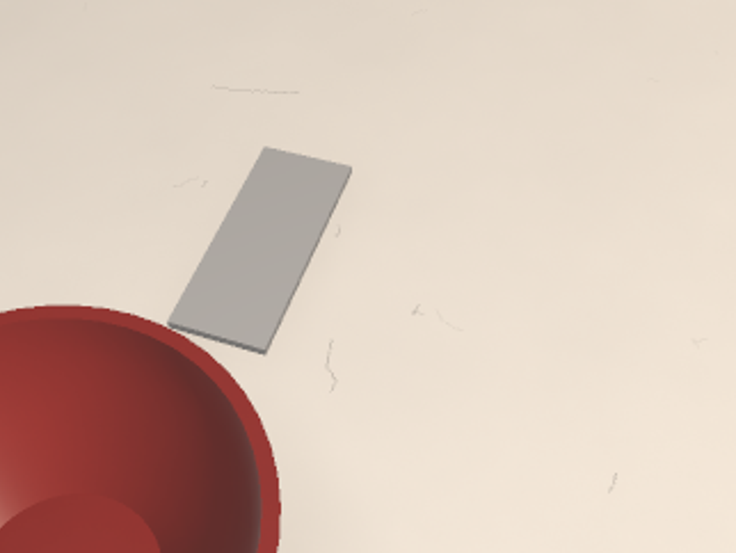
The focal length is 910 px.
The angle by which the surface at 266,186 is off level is 0 degrees.
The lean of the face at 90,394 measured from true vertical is 36 degrees.
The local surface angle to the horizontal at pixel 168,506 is 44 degrees.
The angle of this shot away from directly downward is 38 degrees.
